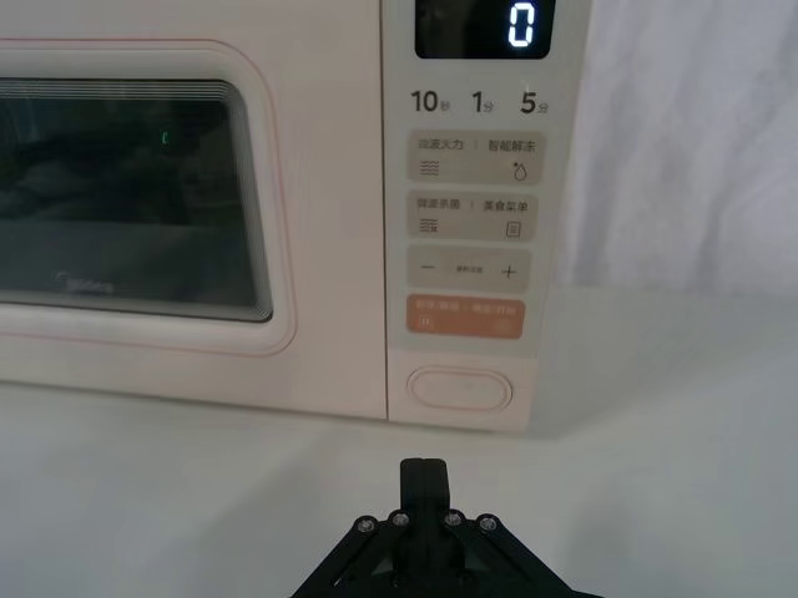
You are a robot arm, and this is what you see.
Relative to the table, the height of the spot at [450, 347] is 70 millimetres.
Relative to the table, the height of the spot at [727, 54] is 198 millimetres.
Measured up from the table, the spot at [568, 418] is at 0 millimetres.
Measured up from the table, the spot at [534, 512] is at 0 millimetres.
